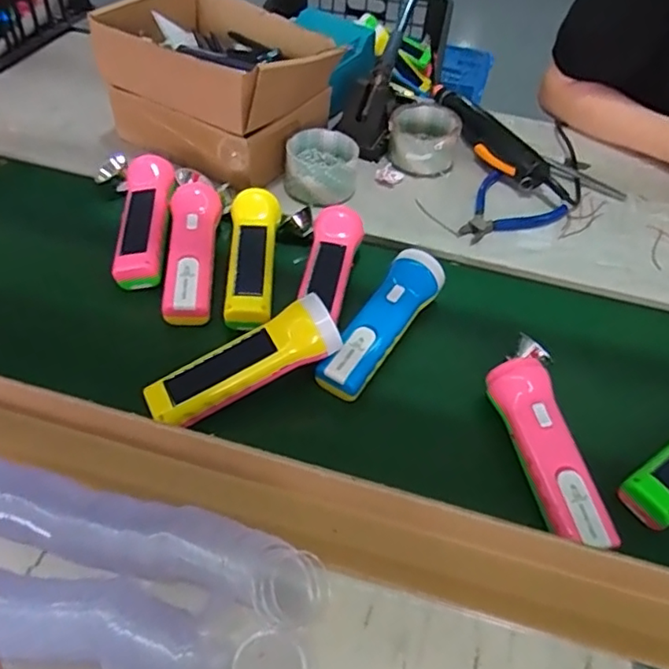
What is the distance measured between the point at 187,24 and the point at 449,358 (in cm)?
56.0

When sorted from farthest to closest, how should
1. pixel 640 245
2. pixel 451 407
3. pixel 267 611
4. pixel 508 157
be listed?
1. pixel 508 157
2. pixel 640 245
3. pixel 451 407
4. pixel 267 611

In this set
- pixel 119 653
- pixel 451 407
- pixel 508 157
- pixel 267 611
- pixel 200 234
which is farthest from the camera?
pixel 508 157

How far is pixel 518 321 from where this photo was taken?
588 millimetres

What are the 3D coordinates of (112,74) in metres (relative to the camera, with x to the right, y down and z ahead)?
(-0.253, -0.297, 0.679)

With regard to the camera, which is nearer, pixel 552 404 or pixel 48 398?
pixel 48 398

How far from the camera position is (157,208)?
2.005ft

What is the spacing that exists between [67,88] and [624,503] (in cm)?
81.7

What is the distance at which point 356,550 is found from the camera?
1.396 ft

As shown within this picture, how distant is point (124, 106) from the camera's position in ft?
2.267

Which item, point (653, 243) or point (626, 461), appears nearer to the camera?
point (626, 461)

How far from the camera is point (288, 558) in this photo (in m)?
0.404

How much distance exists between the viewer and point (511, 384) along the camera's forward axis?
486mm

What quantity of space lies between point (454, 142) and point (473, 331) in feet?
0.909

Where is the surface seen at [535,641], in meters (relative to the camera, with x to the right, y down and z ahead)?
(0.133, 0.203, 0.394)

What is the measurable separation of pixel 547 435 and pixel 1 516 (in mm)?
401

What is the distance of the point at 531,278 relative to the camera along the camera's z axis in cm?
64.3

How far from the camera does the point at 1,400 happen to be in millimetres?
453

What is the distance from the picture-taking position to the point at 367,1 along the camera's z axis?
1.469 meters

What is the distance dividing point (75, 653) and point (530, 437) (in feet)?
1.136

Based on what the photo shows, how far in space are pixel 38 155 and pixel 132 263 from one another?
0.266 metres

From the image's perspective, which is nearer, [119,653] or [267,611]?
[119,653]

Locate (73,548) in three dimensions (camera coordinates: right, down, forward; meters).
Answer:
(-0.177, 0.145, 0.404)
